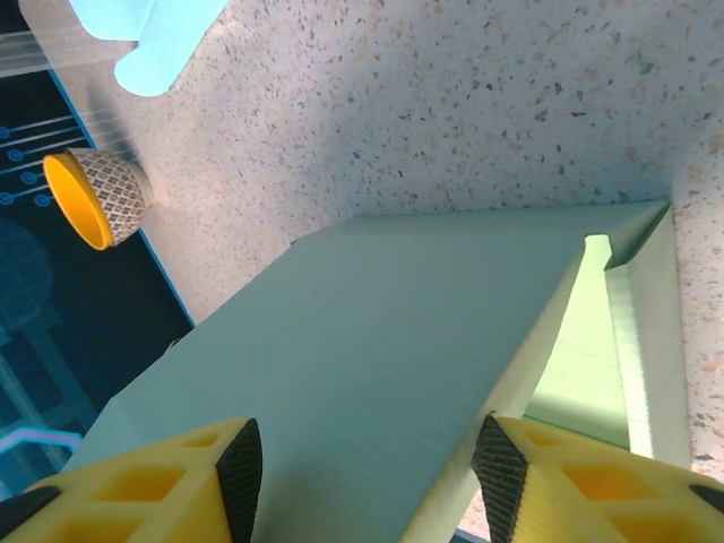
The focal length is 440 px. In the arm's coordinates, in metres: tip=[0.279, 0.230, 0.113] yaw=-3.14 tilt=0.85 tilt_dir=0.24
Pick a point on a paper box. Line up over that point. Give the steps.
Paper box: at (370, 350)
Where the gripper would land: (379, 433)
Offset right in the picture ≈ -0.024 m
Offset up in the picture ≈ -0.008 m (measured parallel to the ground, though from here the point appears above the landing spot)
Picture right, in the arm's axes = (cos(yaw), sin(yaw)) = (cos(-3.14), sin(-3.14)) = (-1.000, -0.002)
Picture up, in the arm's axes = (-sin(yaw), cos(yaw)) = (0.002, -1.000)
Move = offset right × picture right + offset up × picture up = -0.024 × (-1.000, -0.002) + (-0.008) × (0.002, -1.000) = (0.024, 0.008) m
Target = tip + move = (0.279, 0.230) + (0.024, 0.008) = (0.303, 0.238) m
Length of the move = √(0.024² + 0.008²) = 0.025 m
Lined up before the move (within 0.02 m)? 0.025 ≥ 0.02, so no
